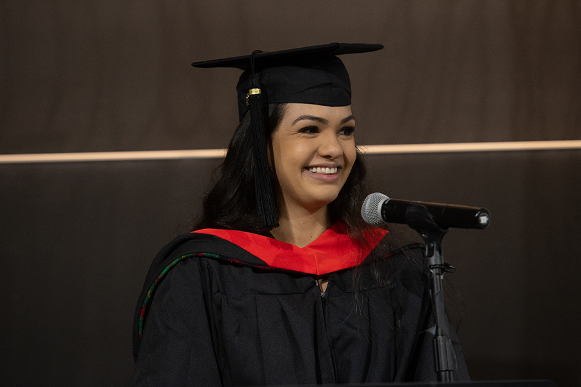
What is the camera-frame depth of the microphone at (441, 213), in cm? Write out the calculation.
Opposite edges: (361, 206), (487, 225)
Real span across the view ≈ 19.3 cm
Span in pixels = √((487 - 361)² + (225 - 206)²) = 127 px
Focal length ≈ 2460 px
Distance = focal length × real span / span in pixels = 2460 × 19.3 / 127 = 373.8 cm
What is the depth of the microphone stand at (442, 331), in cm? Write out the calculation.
Opposite edges: (419, 204), (453, 380)
Real span across the view ≈ 27.1 cm
Span in pixels = √((453 - 419)² + (380 - 204)²) = 179 px
Distance = focal length × real span / span in pixels = 2460 × 27.1 / 179 = 372.4 cm
